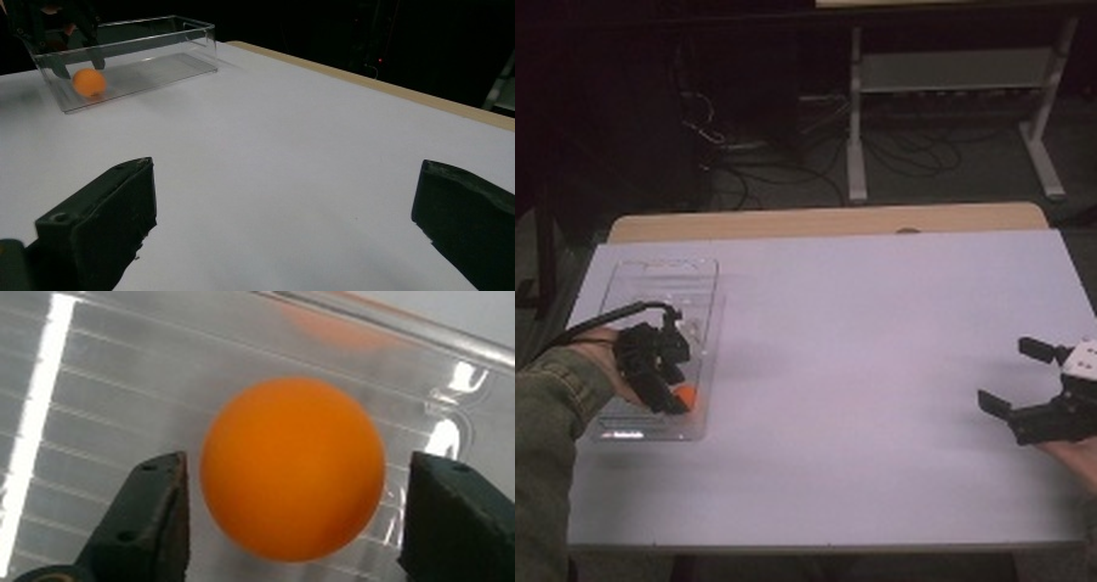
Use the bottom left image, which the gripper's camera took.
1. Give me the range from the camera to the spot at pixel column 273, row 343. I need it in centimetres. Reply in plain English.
The depth of the spot at pixel column 273, row 343 is 14.2 centimetres.
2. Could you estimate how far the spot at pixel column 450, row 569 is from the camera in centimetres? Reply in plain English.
The spot at pixel column 450, row 569 has a depth from the camera of 8.1 centimetres.
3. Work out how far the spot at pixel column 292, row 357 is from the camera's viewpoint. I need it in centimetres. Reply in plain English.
The z-distance from the camera to the spot at pixel column 292, row 357 is 14.2 centimetres.
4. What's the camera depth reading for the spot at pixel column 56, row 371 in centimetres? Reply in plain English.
From where the picture was taken, the spot at pixel column 56, row 371 is about 14.2 centimetres away.
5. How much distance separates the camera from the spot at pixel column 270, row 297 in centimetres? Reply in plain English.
The z-distance from the camera to the spot at pixel column 270, row 297 is 14.2 centimetres.
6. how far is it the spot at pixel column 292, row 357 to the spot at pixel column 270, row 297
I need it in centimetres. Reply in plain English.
A string stretched from the spot at pixel column 292, row 357 to the spot at pixel column 270, row 297 would measure 1.7 centimetres.
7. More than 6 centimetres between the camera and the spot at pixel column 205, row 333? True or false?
True
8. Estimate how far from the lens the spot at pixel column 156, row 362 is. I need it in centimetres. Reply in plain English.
The spot at pixel column 156, row 362 is at a depth of 14.2 centimetres.
